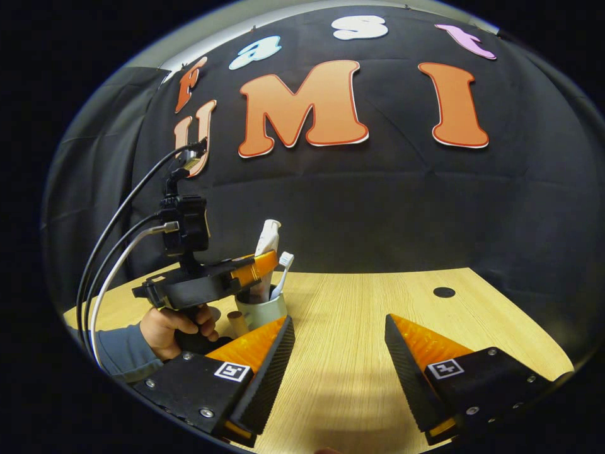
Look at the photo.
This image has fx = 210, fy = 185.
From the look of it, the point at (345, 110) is 0.422 m from the camera.
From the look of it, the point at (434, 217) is 0.435 m from the camera.
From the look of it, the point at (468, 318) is 0.243 m from the camera.
